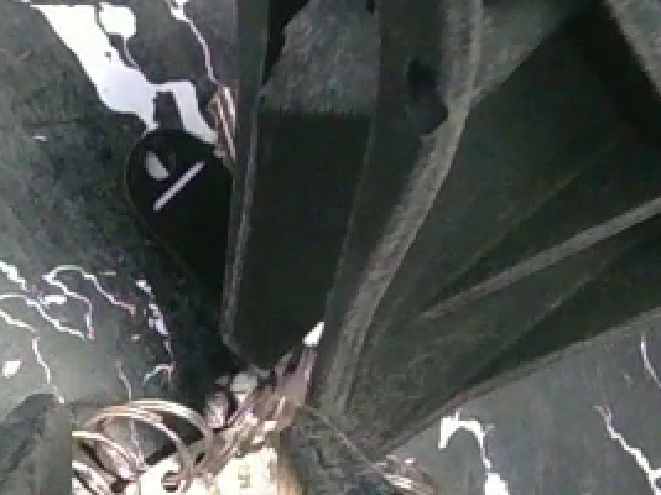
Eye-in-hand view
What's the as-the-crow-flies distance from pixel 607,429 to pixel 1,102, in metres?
0.164
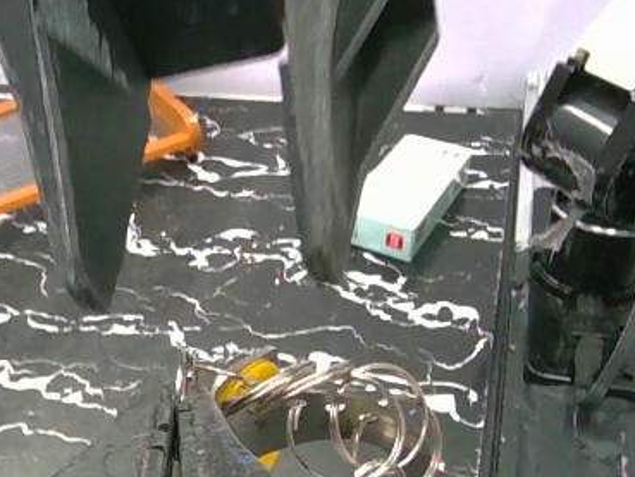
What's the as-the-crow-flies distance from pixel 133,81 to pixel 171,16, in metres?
0.018
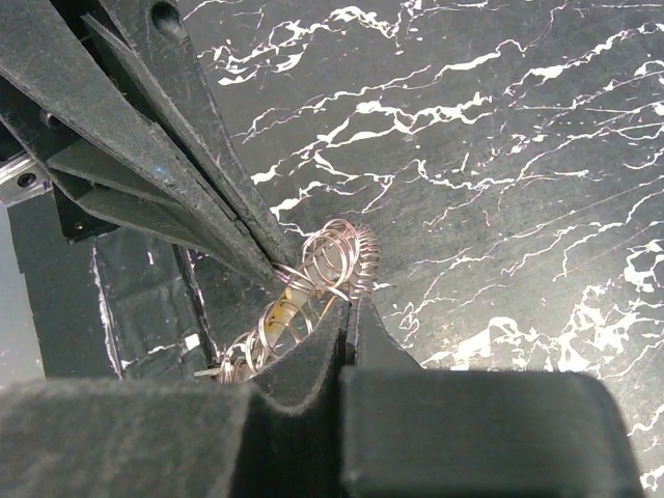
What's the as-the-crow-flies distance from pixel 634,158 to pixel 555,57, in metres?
0.114
